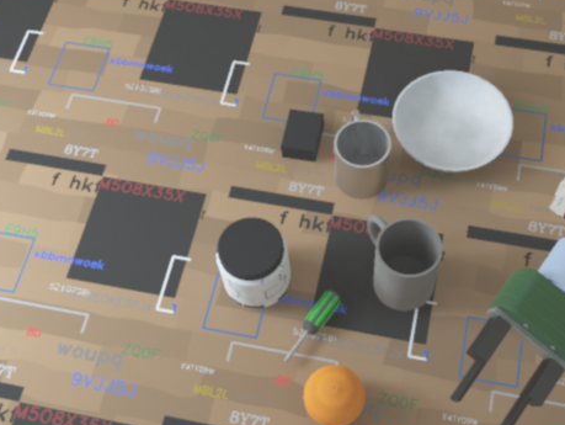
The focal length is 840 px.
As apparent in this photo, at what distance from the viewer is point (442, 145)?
1172mm

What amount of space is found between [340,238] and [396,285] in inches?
5.67

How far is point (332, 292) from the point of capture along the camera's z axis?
3.477 ft

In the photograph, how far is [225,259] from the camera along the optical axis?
3.307 feet

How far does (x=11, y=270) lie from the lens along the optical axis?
1.13 metres

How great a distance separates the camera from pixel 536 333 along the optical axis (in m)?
0.81

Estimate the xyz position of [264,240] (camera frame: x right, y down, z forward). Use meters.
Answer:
(-0.022, 0.034, 1.016)

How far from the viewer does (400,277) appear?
978 millimetres

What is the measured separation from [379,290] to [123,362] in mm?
334

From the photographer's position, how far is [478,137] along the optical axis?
3.854 feet

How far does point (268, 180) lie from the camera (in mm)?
1169

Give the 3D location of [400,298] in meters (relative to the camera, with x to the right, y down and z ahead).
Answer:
(0.146, 0.106, 1.031)

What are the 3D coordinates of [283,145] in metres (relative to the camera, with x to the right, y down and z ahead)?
(0.002, -0.091, 1.159)

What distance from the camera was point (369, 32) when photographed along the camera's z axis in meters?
1.28
